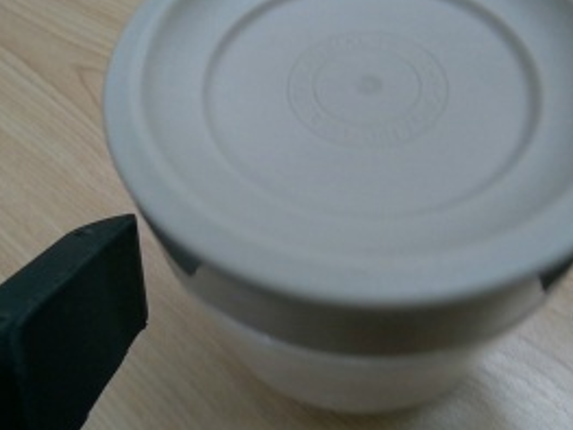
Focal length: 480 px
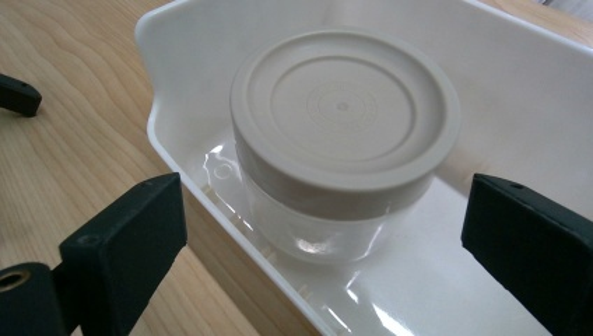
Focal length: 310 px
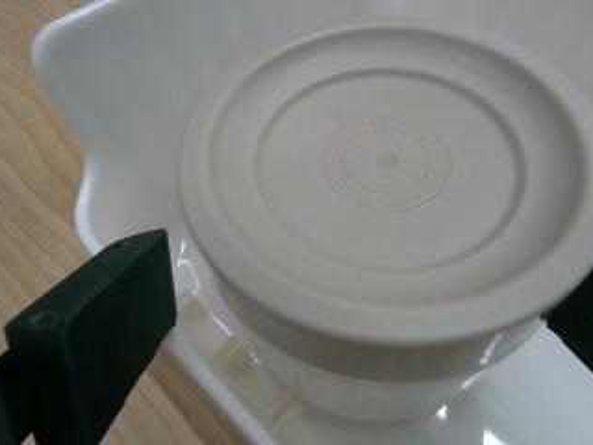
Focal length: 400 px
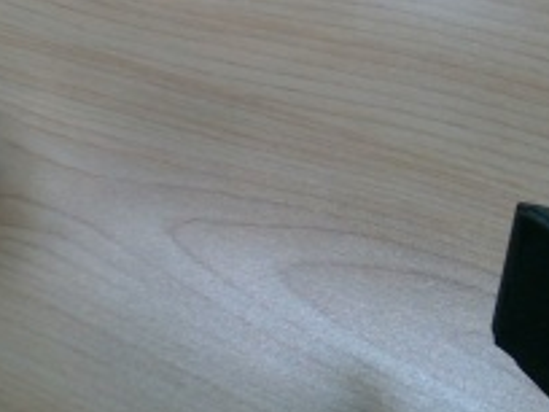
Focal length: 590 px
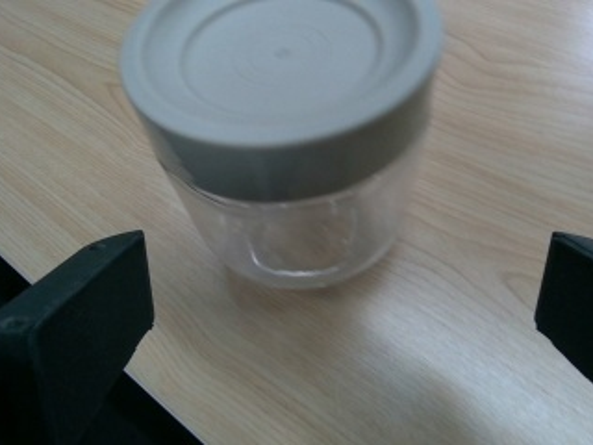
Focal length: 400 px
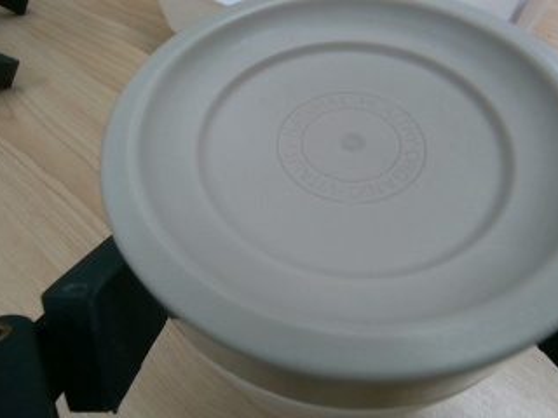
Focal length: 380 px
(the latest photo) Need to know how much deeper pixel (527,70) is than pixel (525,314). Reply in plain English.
Depth-wise, pixel (527,70) exceeds pixel (525,314) by 2.3 centimeters.
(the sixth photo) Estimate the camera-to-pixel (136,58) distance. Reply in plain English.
From where the picture was taken, pixel (136,58) is about 27.0 centimeters away.
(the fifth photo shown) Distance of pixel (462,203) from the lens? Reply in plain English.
The camera sees pixel (462,203) at a depth of 16.8 centimeters.
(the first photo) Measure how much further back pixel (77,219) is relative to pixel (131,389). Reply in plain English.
The front-to-back separation from pixel (131,389) back to pixel (77,219) is 3.0 centimeters.
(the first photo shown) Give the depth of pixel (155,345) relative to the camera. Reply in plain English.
The range from the camera to pixel (155,345) is 14.0 centimeters.
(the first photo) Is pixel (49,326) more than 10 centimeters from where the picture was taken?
No.
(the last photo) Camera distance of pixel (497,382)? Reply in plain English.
Pixel (497,382) is at a depth of 14.0 centimeters.
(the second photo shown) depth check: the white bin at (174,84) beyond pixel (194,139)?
No.
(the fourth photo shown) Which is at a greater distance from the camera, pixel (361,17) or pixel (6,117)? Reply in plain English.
Between pixel (6,117) and pixel (361,17), the one that lies farther from the camera is pixel (361,17).
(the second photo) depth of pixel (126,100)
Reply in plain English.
Relative to the camera, pixel (126,100) sits at a depth of 22.7 centimeters.
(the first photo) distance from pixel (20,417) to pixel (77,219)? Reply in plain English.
Going straight from pixel (20,417) to pixel (77,219) covers 11.2 centimeters.
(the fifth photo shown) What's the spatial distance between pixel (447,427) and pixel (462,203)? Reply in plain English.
A straight line from pixel (447,427) to pixel (462,203) would be 8.8 centimeters long.
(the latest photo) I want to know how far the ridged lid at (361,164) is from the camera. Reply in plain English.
The depth of the ridged lid at (361,164) is 7.2 centimeters.
